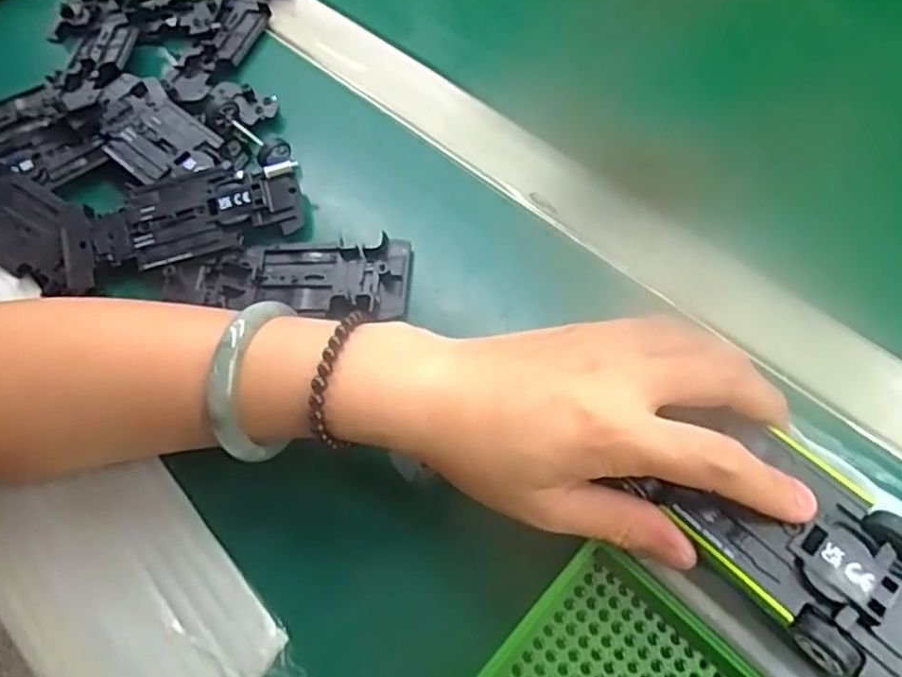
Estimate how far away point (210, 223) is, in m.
0.362
